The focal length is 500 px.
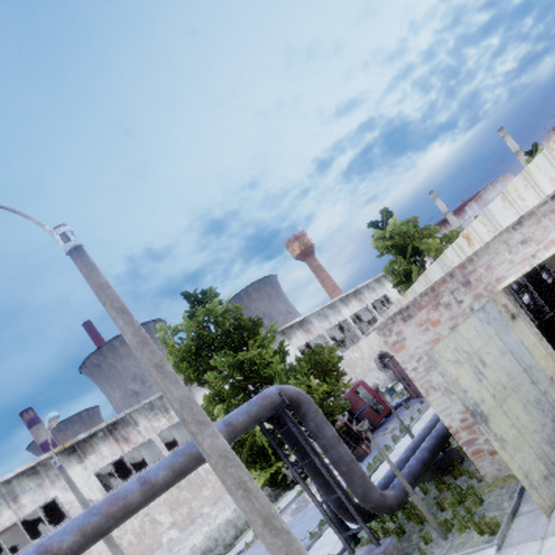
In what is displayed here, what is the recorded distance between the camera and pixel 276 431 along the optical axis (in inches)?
535

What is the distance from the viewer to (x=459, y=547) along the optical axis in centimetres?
1006

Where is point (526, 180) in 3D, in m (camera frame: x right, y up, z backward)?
(5.00, 1.93, -9.48)

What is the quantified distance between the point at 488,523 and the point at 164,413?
1001 inches

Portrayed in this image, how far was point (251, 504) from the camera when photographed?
7.05 m

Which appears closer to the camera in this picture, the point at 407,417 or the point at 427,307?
the point at 427,307

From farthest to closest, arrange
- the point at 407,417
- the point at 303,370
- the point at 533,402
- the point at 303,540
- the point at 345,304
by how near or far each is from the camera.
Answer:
the point at 345,304, the point at 407,417, the point at 303,540, the point at 303,370, the point at 533,402

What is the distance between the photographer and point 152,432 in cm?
3093

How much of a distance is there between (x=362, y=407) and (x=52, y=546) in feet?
81.5

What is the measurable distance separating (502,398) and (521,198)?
4.07 m

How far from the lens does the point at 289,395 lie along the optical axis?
12.6m

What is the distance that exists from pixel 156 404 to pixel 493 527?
25.7m

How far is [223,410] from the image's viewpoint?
47.3ft

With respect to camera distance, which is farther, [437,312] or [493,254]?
[437,312]

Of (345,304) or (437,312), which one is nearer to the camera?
(437,312)

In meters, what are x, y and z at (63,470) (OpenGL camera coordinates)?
(-9.20, -8.59, -23.18)

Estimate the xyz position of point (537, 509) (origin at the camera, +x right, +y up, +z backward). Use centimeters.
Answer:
(530, -475, -920)

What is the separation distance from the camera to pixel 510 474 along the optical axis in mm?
11462

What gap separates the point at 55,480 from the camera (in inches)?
1062

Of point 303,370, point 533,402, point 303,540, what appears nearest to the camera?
point 533,402

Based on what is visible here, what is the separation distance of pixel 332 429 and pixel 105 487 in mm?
23088

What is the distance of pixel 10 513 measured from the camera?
25.3m

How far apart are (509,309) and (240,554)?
70.5 ft
